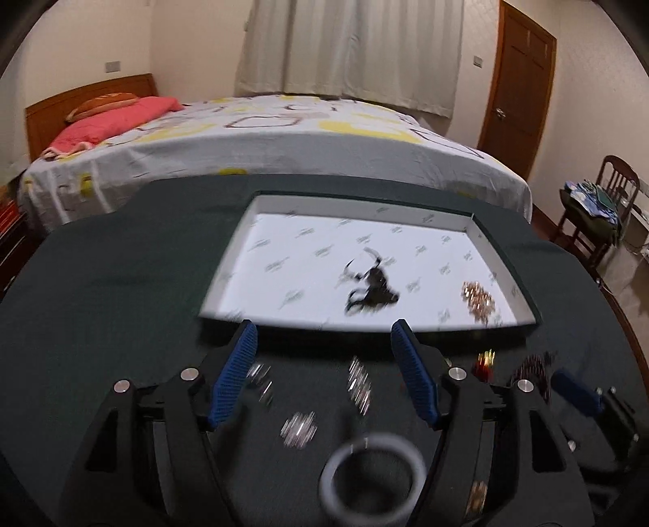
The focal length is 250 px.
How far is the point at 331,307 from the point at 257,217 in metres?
0.179

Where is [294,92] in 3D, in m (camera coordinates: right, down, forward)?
(-0.220, -1.228, 1.500)

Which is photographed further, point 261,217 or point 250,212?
point 261,217

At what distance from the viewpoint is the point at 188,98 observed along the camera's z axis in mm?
1511

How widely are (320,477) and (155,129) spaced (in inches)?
41.44

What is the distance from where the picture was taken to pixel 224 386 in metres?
0.073

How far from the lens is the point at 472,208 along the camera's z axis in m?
0.473

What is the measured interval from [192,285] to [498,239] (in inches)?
18.05

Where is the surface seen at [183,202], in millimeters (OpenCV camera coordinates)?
(-241, -102, 372)

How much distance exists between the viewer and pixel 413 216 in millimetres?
342

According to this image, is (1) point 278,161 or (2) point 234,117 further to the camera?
(2) point 234,117

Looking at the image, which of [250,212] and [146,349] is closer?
[146,349]

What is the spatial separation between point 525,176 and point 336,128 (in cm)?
257.8

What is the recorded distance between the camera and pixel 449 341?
0.185m

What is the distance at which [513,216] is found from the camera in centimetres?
49.3

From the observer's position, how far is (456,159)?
0.513 metres

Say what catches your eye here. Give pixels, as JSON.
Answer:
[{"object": "tray", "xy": [502, 251]}]

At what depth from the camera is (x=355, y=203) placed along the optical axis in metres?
0.335
